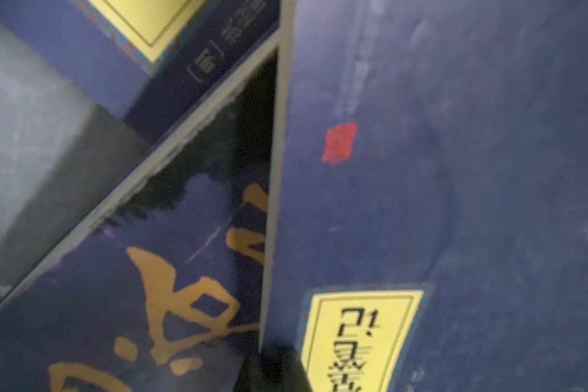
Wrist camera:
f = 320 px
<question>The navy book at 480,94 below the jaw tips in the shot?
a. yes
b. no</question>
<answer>b</answer>
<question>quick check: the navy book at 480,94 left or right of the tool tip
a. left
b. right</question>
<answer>b</answer>
